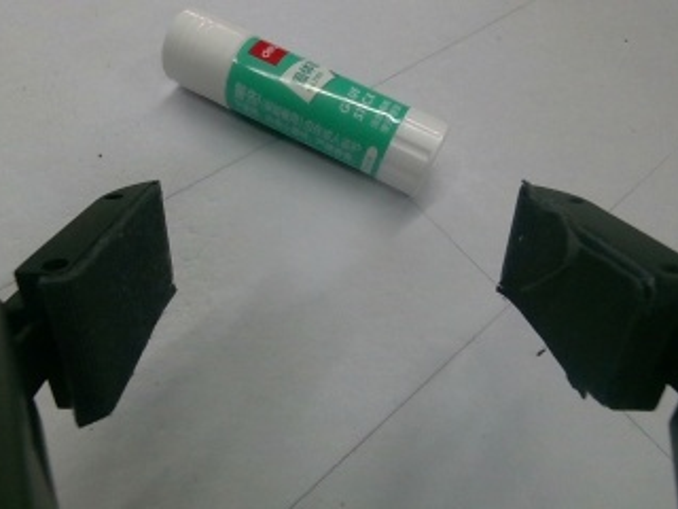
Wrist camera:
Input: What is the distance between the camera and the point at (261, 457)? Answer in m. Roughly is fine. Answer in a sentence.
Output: The depth of the point at (261, 457) is 0.11m.
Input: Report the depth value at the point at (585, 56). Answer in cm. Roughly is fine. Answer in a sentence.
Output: Measured from the camera, the point at (585, 56) is 21cm away.
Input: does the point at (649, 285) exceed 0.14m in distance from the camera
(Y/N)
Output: N
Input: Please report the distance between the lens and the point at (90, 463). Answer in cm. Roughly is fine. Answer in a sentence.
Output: Along the camera's viewing axis, the point at (90, 463) is 11cm out.
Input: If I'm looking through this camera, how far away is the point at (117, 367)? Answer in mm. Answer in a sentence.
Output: In camera coordinates, the point at (117, 367) has a depth of 80mm.
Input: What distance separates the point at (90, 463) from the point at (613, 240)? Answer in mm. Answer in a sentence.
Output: Measured in 3D, the distance from the point at (90, 463) to the point at (613, 240) is 121mm.
